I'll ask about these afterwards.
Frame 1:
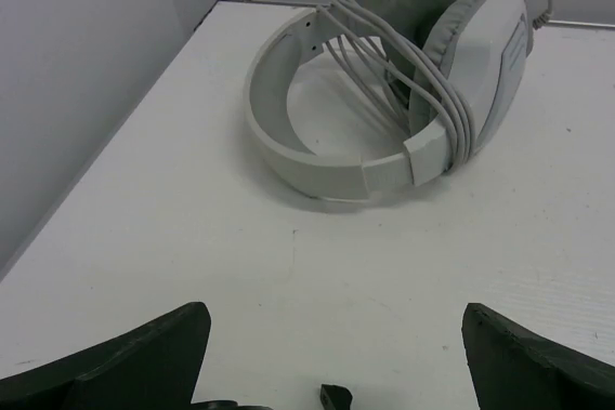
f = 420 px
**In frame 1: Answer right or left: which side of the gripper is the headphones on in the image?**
right

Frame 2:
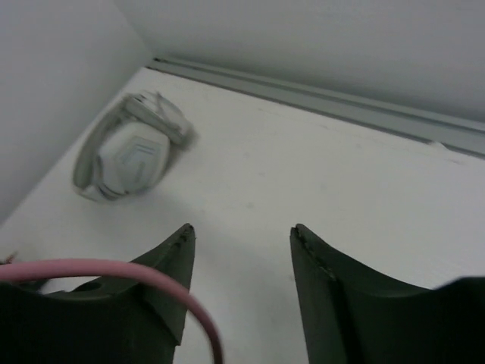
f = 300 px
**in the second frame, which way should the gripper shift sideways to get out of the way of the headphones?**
right

